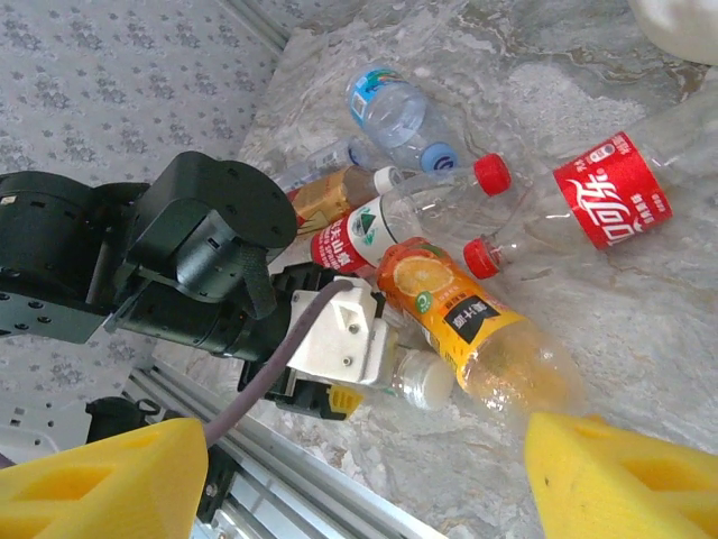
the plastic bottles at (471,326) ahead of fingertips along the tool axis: 163 mm
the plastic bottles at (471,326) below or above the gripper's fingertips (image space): above
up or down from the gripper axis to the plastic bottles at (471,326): down
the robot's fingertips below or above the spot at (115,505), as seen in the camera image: above
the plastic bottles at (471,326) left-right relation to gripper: right
